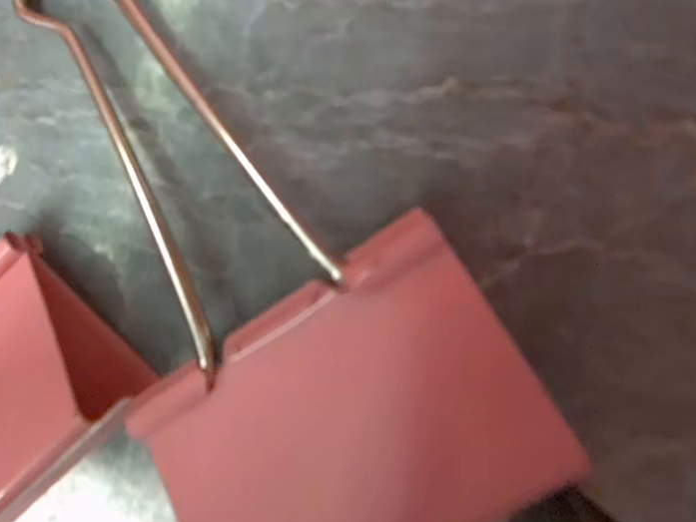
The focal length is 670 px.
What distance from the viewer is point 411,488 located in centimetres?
9.4

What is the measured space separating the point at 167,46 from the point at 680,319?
3.30 inches

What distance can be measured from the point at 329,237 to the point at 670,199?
48mm

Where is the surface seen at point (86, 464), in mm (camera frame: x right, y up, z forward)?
(-46, -33, 116)

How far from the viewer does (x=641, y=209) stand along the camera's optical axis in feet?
0.356

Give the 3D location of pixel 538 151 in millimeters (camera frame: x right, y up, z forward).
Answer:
(26, 16, 106)

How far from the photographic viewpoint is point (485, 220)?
10.8 cm

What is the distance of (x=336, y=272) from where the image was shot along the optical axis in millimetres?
105

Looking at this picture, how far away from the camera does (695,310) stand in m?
0.112

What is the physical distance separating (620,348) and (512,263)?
0.018 metres

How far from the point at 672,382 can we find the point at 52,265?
9.6 centimetres

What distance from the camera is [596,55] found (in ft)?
0.340

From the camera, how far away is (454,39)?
0.102m

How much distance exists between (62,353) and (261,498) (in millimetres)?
34

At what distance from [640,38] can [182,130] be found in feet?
0.221

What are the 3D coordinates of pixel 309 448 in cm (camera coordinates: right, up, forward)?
(-0.6, -2.3, 9.8)

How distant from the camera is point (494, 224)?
4.27 inches

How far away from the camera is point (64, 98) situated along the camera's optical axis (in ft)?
0.335
